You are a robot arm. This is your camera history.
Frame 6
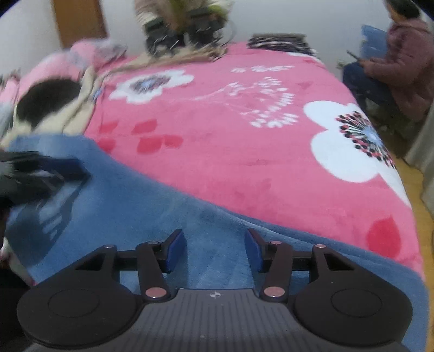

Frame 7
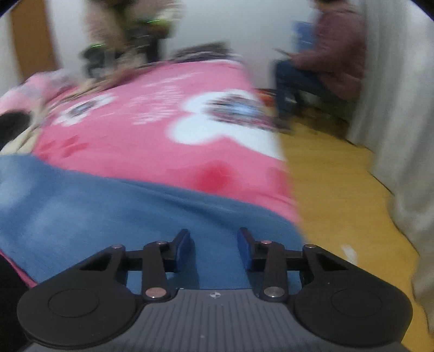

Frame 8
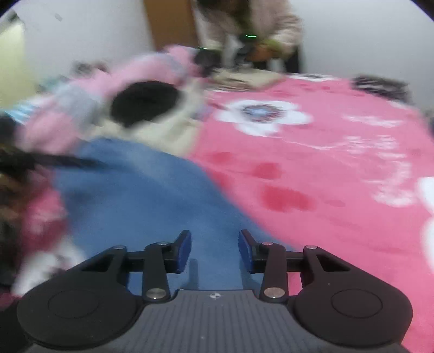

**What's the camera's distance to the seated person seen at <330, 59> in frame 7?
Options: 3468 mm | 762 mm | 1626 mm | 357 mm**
762 mm

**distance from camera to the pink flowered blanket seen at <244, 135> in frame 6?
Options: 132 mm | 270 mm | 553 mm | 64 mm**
270 mm

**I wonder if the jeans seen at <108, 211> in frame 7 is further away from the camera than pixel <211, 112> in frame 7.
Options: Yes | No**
No

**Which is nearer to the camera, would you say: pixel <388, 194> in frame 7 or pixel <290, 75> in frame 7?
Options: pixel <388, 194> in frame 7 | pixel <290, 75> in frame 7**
pixel <388, 194> in frame 7

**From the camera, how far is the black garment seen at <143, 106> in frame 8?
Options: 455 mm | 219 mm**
455 mm

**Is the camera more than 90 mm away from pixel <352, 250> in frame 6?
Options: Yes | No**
Yes

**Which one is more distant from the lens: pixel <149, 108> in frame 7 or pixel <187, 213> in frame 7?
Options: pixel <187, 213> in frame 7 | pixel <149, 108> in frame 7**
pixel <149, 108> in frame 7

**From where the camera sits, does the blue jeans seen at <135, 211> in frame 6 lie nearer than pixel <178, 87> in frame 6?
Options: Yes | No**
Yes

